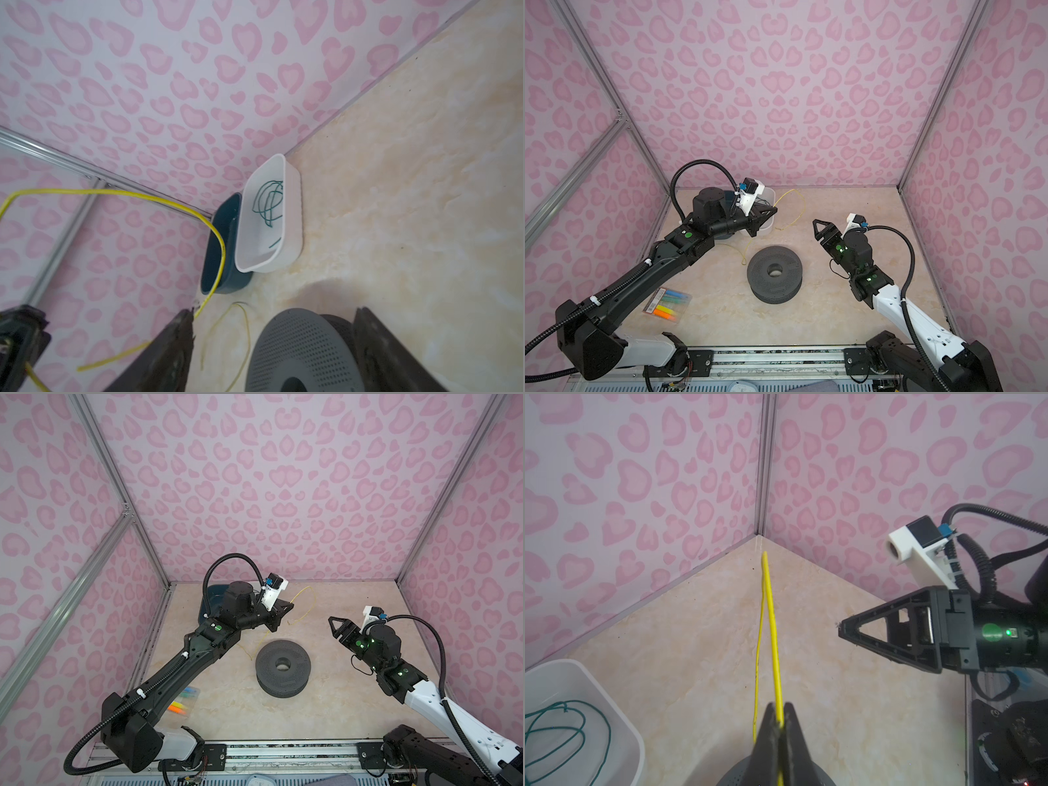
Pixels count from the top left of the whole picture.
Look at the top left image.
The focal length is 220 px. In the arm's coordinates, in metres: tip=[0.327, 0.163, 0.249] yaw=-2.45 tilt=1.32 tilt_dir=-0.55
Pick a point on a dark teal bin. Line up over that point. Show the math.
Dark teal bin: at (231, 285)
Where the gripper would land: (467, 357)
Gap right in the picture: about -0.369 m
Gap up in the picture: about 0.150 m
Picture right, in the arm's axes = (cos(yaw), sin(yaw)) = (cos(-2.45), sin(-2.45)) = (-0.770, -0.638)
Picture up, in the arm's axes = (-sin(yaw), cos(yaw)) = (0.638, -0.770)
Move = gap right * picture right + gap up * picture up = -0.369 * (-0.770, -0.638) + 0.150 * (0.638, -0.770) = (0.380, 0.120) m
New position = tip + move = (0.327, 0.163) + (0.380, 0.120) = (0.707, 0.283) m
Length of the move = sqrt(0.380^2 + 0.120^2) = 0.398 m
Already lined up (within 0.02 m)? 0.398 >= 0.02, so no
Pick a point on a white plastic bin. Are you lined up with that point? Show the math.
White plastic bin: at (291, 207)
Where the gripper would land: (467, 357)
Gap right in the picture: about -0.168 m
Gap up in the picture: about 0.238 m
Picture right, in the arm's axes = (cos(yaw), sin(yaw)) = (cos(-2.45), sin(-2.45)) = (-0.770, -0.638)
Picture up, in the arm's axes = (-sin(yaw), cos(yaw)) = (0.638, -0.770)
Move = gap right * picture right + gap up * picture up = -0.168 * (-0.770, -0.638) + 0.238 * (0.638, -0.770) = (0.281, -0.076) m
New position = tip + move = (0.327, 0.163) + (0.281, -0.076) = (0.608, 0.087) m
Length of the move = sqrt(0.281^2 + (-0.076)^2) = 0.291 m
Lined up (within 0.02 m)? 0.291 >= 0.02, so no
